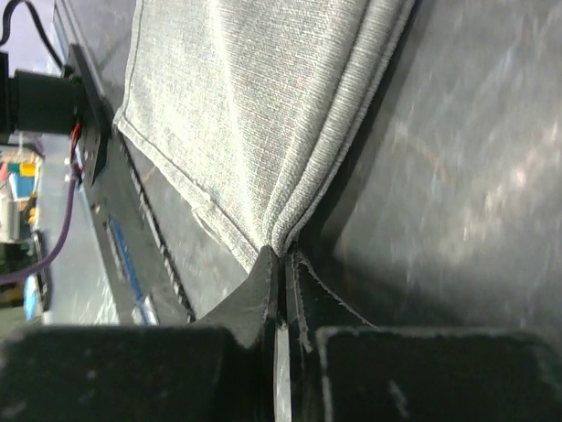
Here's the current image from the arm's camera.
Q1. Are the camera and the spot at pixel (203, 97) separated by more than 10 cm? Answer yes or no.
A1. Yes.

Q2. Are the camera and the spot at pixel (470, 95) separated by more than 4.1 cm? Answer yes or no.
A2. Yes.

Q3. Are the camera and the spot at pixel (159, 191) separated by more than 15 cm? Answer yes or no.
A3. Yes.

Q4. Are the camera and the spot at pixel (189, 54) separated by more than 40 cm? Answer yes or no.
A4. No.

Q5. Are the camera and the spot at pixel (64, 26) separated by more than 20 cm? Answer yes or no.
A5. Yes.

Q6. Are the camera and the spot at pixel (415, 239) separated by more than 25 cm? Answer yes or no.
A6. No.

